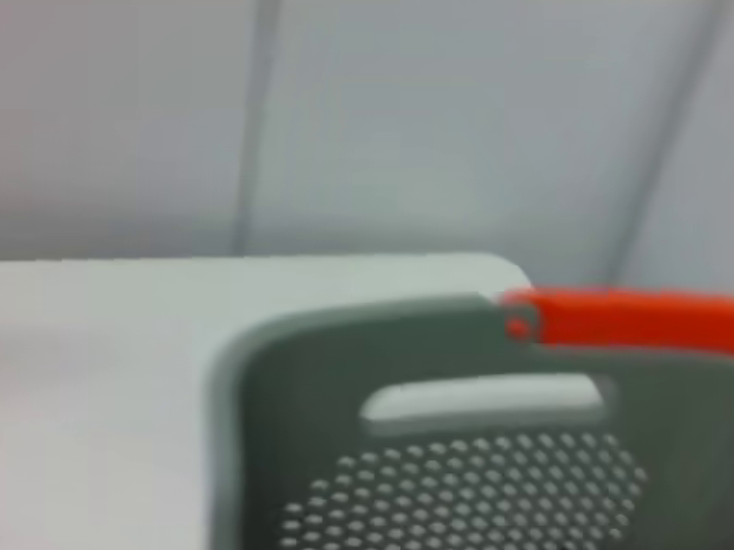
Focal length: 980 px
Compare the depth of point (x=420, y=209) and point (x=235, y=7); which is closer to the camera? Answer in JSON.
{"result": "point (x=235, y=7)"}
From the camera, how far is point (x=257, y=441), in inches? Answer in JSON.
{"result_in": 14.6}
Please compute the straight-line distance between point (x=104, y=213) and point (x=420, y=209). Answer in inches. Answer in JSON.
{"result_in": 9.2}
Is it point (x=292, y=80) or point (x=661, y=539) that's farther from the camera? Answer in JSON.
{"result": "point (x=292, y=80)"}
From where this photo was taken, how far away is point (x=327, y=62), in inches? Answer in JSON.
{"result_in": 26.5}
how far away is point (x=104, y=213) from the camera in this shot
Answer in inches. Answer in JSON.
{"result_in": 28.1}
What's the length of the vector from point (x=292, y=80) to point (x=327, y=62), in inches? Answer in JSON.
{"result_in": 1.1}
